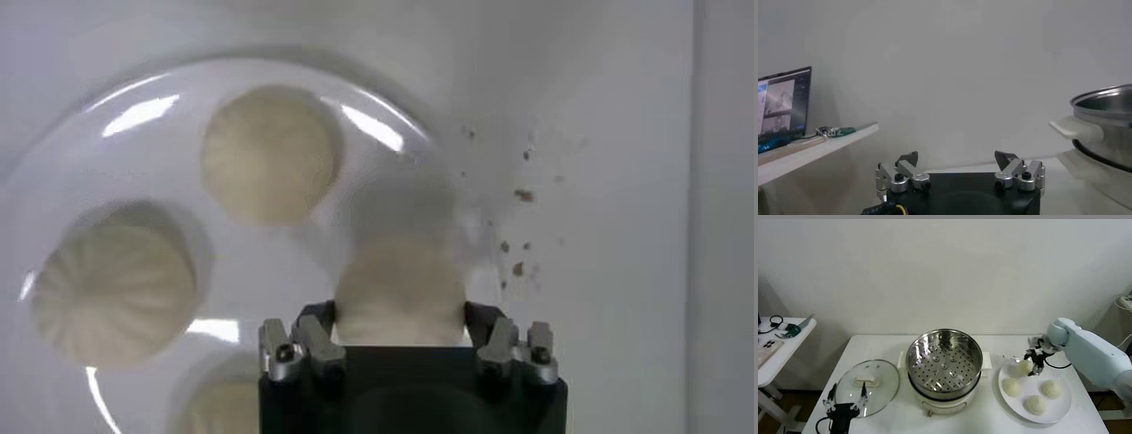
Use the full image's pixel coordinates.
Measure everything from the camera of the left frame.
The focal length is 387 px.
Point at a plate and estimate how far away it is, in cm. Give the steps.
Position in the image: (153, 114)
Opposite edges: (148, 77), (255, 351)
Size in pixels = √((255 - 148)² + (351 - 77)²) = 294 px
Real size ≈ 20.2 cm
Depth = focal length · real size / size in pixels = 387 · 20.2 / 294 = 26.6 cm
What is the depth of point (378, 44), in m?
0.297
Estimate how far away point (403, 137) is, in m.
0.288
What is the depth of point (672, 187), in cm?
33.8
